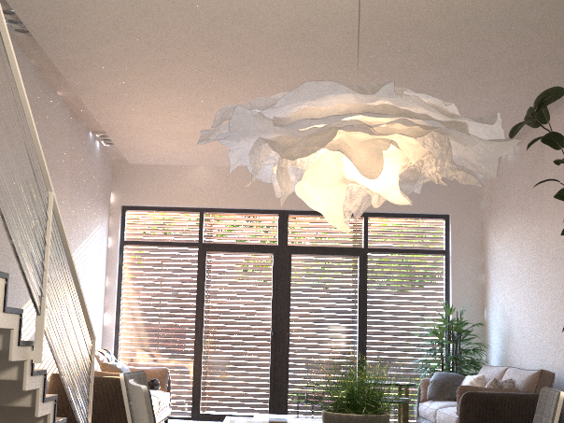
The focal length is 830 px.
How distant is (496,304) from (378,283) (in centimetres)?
160

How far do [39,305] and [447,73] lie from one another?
424cm

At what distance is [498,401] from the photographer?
7.79m

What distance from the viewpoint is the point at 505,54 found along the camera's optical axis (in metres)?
6.81

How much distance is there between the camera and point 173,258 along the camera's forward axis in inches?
453

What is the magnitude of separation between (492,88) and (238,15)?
2761 mm

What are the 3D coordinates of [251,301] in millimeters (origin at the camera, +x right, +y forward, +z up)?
(-423, 11425, -1241)

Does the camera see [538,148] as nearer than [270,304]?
Yes

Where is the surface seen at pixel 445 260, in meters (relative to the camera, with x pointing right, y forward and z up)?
(2.23, 11.49, -0.68)

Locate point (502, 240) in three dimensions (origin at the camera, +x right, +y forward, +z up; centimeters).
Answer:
(274, 1053, -36)

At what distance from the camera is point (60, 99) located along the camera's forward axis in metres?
8.55

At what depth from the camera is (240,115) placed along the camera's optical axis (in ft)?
9.08

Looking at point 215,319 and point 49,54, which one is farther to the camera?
point 215,319

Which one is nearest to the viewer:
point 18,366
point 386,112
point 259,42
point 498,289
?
point 386,112

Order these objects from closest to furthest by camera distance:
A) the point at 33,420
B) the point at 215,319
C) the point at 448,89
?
the point at 33,420 → the point at 448,89 → the point at 215,319

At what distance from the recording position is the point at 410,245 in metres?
11.6

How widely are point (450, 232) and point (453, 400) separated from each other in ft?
9.08

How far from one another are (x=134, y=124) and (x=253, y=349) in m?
3.81

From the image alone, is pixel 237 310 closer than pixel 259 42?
No

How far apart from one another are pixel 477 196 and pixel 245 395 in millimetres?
4178

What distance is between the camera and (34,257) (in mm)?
4450

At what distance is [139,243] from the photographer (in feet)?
37.6

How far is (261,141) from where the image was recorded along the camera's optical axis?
9.41 ft
